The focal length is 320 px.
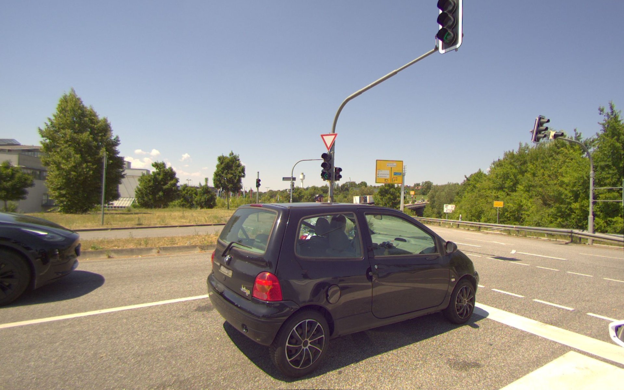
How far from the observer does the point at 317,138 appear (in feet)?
45.9

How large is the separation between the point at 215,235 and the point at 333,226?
1.42 meters

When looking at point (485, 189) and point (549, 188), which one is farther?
point (485, 189)

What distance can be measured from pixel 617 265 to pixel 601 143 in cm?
2073

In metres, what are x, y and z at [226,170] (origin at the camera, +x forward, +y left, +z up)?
(44.49, 12.18, 3.57)

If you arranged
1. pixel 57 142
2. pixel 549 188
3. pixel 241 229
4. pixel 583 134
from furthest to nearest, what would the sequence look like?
pixel 583 134 → pixel 549 188 → pixel 57 142 → pixel 241 229

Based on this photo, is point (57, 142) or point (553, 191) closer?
point (57, 142)

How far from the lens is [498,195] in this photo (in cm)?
3806

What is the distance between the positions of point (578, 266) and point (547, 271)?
189cm

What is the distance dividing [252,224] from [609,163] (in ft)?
103

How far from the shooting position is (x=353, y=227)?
3.07 metres

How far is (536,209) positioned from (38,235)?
36.2 meters

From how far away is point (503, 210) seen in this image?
36.1 metres

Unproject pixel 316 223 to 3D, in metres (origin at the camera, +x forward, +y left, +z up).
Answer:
(3.92, -0.02, -0.31)

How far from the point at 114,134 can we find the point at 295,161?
16.3 metres

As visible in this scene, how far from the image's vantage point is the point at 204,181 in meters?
53.1

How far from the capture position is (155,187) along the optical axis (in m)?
40.1

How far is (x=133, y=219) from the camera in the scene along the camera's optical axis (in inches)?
638

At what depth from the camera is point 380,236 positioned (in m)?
4.63

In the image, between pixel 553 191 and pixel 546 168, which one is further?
pixel 546 168

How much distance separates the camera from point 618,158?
78.9 feet

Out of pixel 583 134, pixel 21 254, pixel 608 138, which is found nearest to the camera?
pixel 21 254

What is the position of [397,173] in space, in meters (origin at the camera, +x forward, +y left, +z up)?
(49.70, -12.90, 3.64)
